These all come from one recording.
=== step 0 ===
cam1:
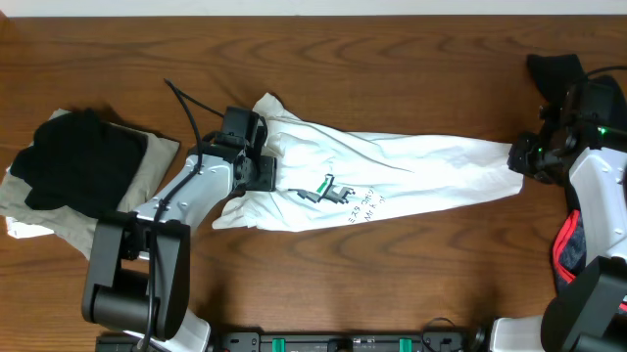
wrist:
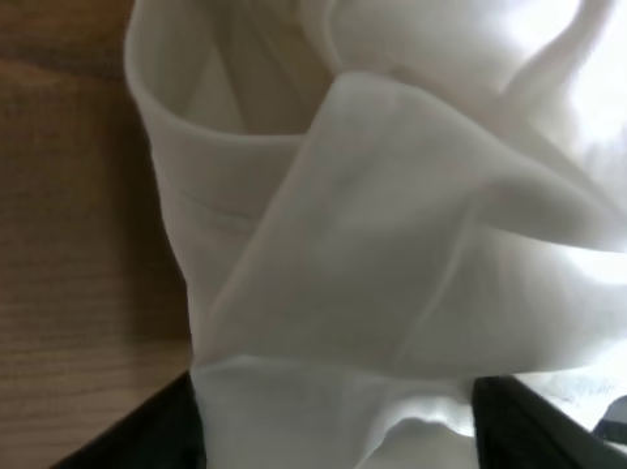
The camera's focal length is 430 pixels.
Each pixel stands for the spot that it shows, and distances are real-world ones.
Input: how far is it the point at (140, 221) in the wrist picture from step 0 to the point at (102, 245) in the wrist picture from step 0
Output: 1.1 cm.
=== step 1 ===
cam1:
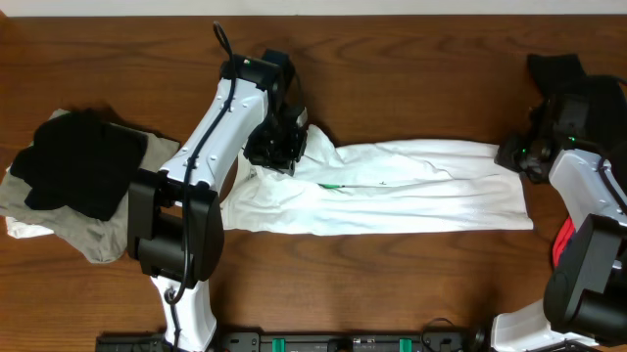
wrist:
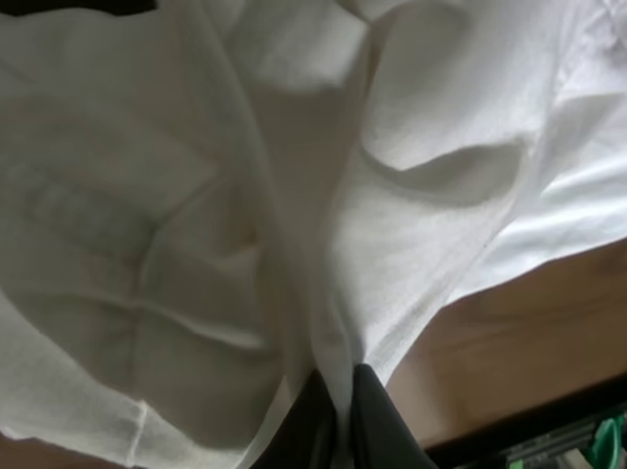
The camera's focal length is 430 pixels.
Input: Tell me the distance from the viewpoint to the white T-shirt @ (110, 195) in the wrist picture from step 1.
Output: 16.5 cm.
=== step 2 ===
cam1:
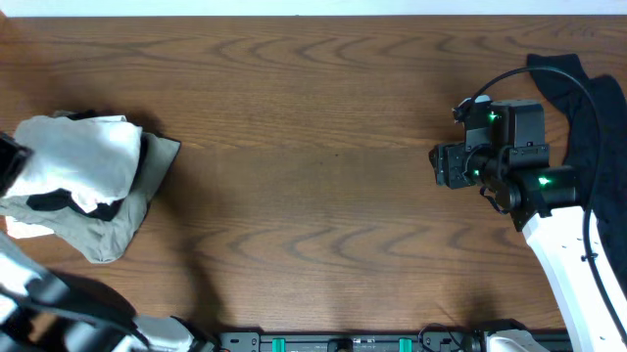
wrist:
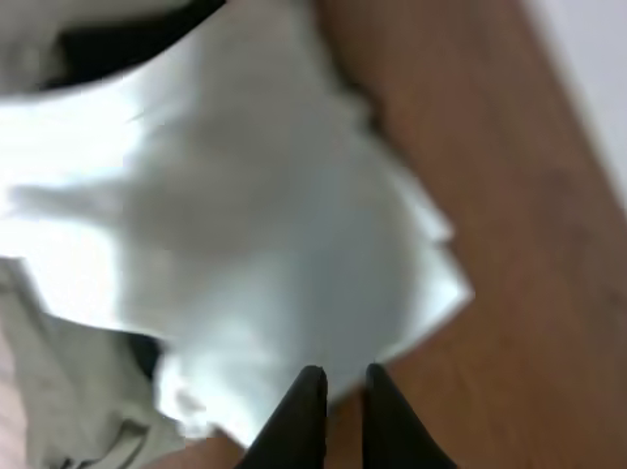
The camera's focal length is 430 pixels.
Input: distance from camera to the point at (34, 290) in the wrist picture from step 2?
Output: 25.3 cm.
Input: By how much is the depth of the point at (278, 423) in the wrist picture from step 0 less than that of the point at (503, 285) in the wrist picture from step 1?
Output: 16.3 cm.
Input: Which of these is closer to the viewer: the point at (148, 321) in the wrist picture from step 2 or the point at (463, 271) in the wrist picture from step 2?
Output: The point at (148, 321) in the wrist picture from step 2.
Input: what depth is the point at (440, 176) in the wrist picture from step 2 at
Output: 42.0 cm.
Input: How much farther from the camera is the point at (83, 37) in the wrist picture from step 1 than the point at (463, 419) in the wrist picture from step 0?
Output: 4.4 cm.
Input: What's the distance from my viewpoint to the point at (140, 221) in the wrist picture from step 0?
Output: 10.5 cm.
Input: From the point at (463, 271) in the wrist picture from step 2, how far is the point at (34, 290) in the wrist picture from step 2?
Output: 36.9 cm.
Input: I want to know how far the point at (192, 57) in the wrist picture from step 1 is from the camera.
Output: 14.4 cm.
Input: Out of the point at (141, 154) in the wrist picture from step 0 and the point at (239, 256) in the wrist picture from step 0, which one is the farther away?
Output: The point at (141, 154) in the wrist picture from step 0.
